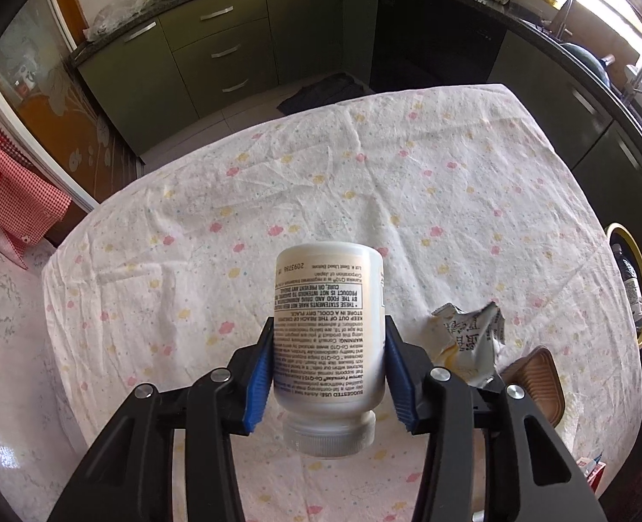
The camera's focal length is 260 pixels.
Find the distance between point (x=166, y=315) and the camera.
~16.9 centimeters.

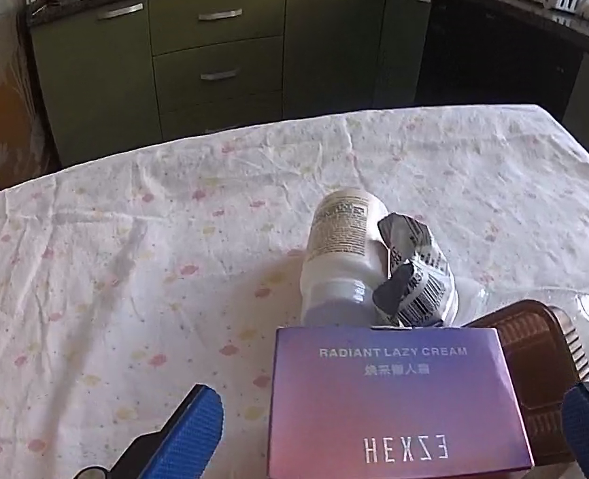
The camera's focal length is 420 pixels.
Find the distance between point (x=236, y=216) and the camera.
~30.6 centimeters.

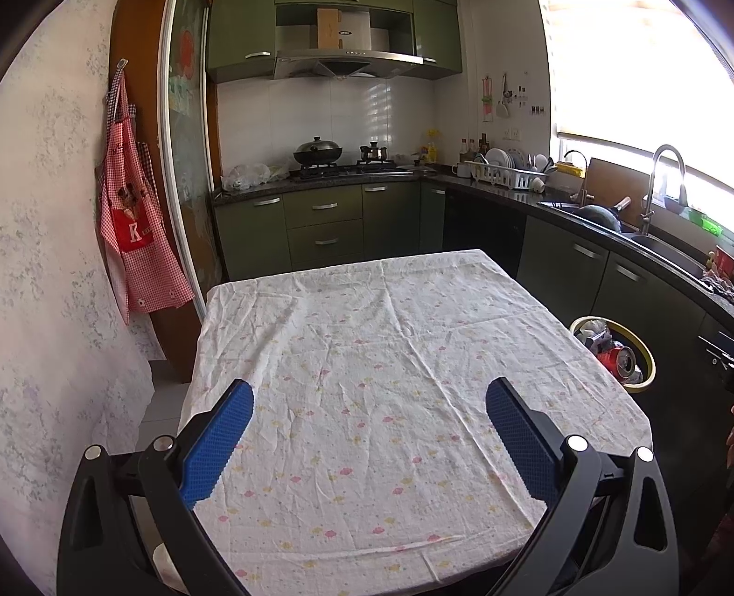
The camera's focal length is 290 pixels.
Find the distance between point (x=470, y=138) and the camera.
~177.5 centimeters.

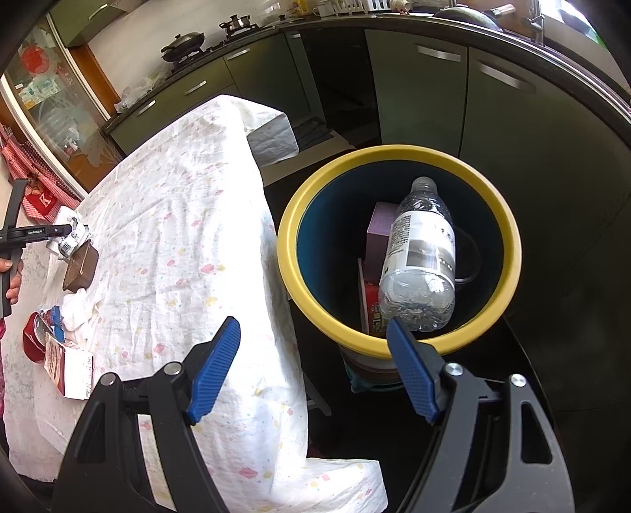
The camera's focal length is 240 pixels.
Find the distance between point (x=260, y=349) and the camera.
~15.2 centimeters.

